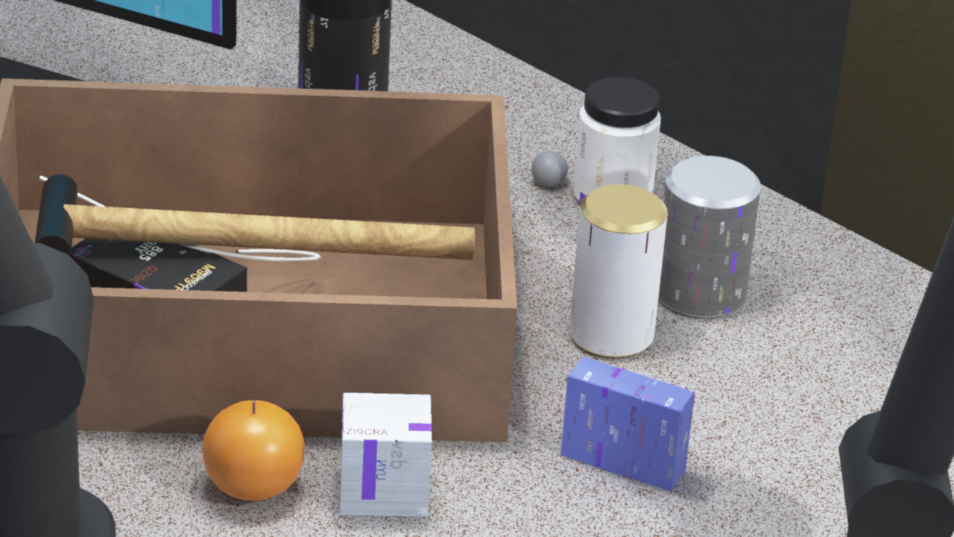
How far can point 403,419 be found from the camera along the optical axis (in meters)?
1.92

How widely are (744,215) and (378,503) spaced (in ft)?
1.28

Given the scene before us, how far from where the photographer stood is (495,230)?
207.0 centimetres

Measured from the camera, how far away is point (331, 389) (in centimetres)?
198.1

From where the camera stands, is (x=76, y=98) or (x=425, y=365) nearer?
(x=425, y=365)

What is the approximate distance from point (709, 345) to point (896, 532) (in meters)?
0.37

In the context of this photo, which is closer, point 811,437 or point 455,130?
point 811,437

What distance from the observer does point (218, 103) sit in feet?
7.15

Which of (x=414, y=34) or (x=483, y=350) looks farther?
(x=414, y=34)

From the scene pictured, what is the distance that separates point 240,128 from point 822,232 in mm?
490

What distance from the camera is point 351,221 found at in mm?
2057

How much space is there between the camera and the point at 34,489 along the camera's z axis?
1790 mm

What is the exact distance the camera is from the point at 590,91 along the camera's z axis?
224.5cm

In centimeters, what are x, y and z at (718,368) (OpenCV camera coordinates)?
(18.6, 7.7, 210.4)

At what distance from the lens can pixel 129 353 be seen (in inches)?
77.14

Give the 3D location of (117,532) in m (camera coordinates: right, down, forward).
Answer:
(-0.250, 0.183, 1.903)

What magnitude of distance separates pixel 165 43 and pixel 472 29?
4.738 feet
